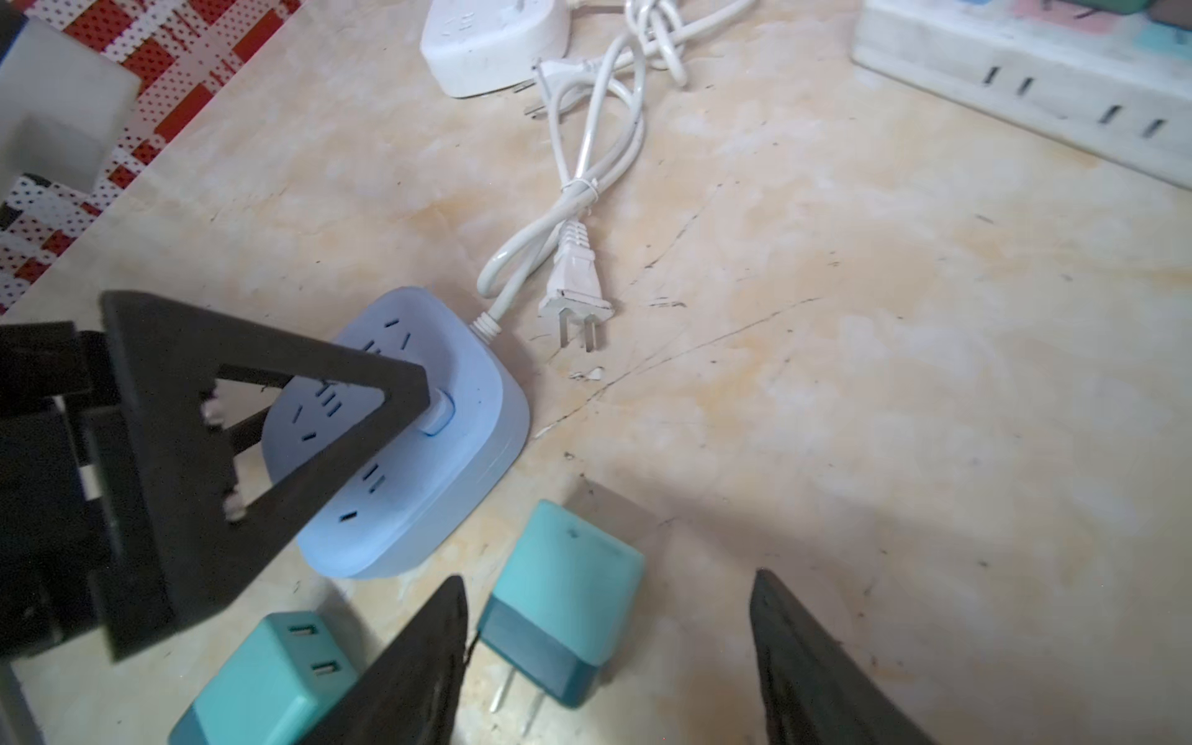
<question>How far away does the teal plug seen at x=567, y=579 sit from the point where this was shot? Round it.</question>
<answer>13 cm</answer>
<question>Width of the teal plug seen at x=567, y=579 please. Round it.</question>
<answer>4 cm</answer>
